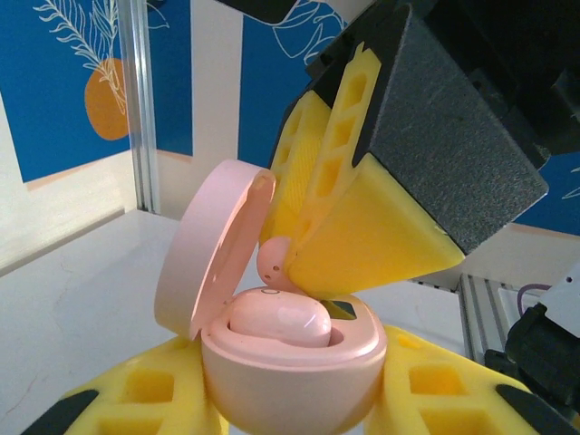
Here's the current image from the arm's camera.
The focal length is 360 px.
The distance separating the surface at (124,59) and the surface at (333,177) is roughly 80 centimetres.
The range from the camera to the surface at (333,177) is 9 centimetres.
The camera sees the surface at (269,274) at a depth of 9 centimetres.
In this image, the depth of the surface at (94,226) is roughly 75 centimetres.
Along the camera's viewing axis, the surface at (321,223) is 8 centimetres out.
